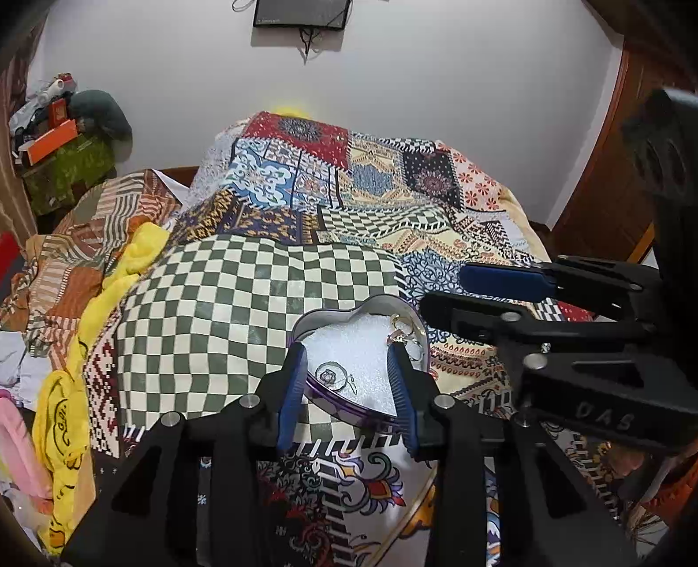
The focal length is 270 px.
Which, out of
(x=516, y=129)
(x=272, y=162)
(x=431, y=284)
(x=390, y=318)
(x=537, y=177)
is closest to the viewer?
(x=390, y=318)

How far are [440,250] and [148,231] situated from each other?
18.26 inches

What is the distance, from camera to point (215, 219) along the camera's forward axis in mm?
283

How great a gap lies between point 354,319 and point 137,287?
0.673 feet

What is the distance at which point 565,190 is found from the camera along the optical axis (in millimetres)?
1540

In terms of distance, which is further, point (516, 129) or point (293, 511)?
point (516, 129)

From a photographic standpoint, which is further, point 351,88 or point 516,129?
point 516,129

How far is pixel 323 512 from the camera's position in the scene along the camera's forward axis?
0.116 metres

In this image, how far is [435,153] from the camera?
651 millimetres

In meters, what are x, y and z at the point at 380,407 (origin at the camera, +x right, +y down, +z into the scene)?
(0.020, 0.077, 0.157)

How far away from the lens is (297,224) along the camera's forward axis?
33.2 cm

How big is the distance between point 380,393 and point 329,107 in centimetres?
132.4

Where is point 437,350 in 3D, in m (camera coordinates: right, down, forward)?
(0.077, 0.058, 0.222)

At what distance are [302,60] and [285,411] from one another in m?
1.353

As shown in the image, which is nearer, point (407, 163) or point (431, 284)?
point (431, 284)

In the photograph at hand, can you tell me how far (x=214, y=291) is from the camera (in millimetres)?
198

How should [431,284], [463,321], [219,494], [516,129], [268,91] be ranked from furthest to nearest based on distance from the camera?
[516,129] > [268,91] > [431,284] > [463,321] > [219,494]

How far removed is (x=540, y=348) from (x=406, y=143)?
713 mm

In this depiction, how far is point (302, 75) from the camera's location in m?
0.966

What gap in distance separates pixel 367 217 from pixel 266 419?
37.2 centimetres

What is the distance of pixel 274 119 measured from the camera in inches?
21.80

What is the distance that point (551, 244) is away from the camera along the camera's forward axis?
171.1 cm

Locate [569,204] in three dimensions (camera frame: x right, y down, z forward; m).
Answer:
(1.696, -0.602, 1.506)
